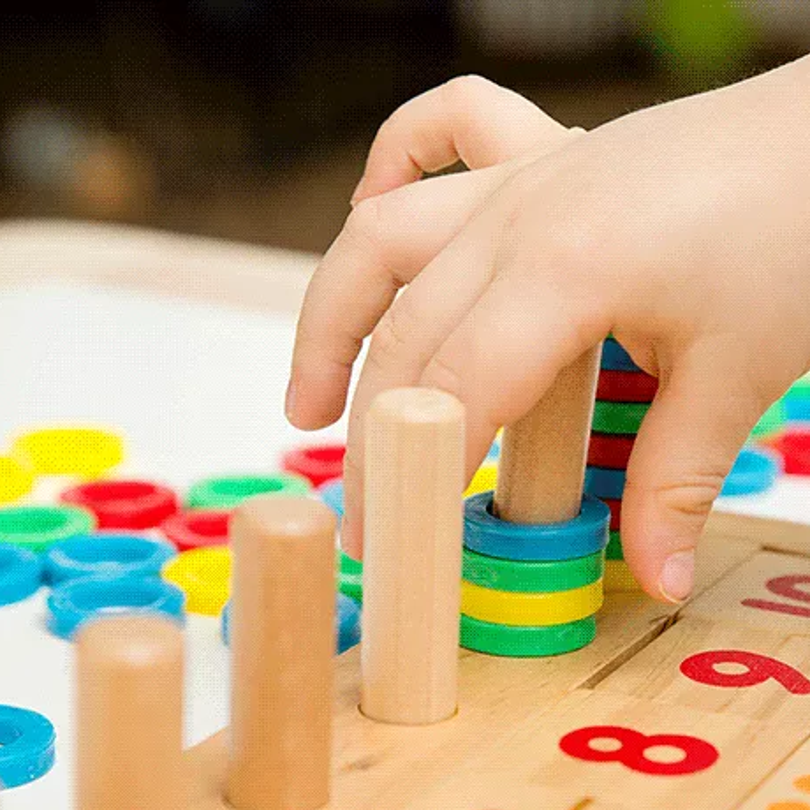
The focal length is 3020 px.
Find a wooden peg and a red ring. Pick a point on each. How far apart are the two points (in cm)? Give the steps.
Wooden peg: pixel (411, 555), depth ≈ 51.3 cm
Red ring: pixel (124, 502), depth ≈ 65.5 cm
Difference across the image ≈ 7.1 cm
Depth difference = 65.5 − 51.3 = 14.2 cm
Distance = √(difference across the image² + depth difference²) = √(7.1² + 14.2²) = 15.9 cm
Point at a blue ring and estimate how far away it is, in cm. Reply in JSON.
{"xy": [534, 536], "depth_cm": 55.5}
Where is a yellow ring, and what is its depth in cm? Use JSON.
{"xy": [532, 604], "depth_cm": 55.5}
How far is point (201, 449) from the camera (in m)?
0.708
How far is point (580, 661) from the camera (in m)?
0.556
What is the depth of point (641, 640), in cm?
56.8
